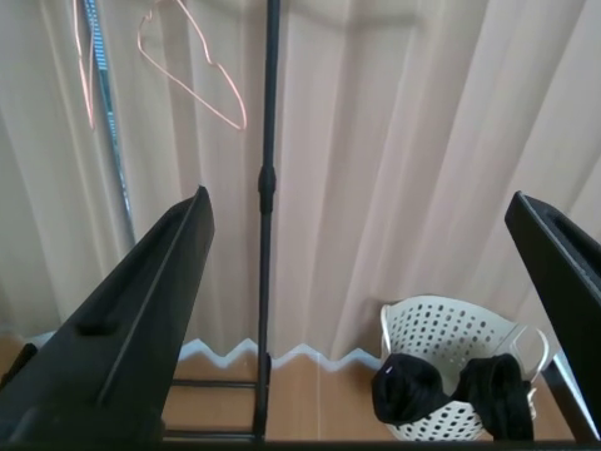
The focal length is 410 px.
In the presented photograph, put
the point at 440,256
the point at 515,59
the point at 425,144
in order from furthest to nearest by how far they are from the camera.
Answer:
the point at 440,256 → the point at 425,144 → the point at 515,59

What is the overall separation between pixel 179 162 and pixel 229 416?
0.779 meters

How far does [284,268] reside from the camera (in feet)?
3.840

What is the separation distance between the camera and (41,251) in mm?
1216

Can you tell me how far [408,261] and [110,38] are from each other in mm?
896

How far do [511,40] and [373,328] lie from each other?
0.952 metres

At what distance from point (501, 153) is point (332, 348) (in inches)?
32.71

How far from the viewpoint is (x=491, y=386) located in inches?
38.17

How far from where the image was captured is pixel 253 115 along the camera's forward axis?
3.129 ft

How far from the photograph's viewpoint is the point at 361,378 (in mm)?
1403

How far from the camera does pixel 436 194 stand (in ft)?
3.317

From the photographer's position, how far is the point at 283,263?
1156 mm

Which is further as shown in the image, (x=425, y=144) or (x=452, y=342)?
(x=452, y=342)

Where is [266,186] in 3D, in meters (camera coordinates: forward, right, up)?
(0.777, -0.064, 0.075)

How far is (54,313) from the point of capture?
1.370 m

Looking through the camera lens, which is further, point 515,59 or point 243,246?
point 243,246

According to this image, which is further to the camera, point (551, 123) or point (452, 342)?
point (452, 342)

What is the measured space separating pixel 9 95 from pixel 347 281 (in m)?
0.917

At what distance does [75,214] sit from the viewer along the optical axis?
112.1 cm

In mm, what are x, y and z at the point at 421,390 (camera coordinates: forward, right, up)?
(988, 299, -407)

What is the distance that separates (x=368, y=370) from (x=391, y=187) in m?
0.737

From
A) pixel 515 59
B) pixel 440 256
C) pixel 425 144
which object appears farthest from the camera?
pixel 440 256

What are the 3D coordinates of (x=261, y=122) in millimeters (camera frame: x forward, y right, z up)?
(952, -90, 239)
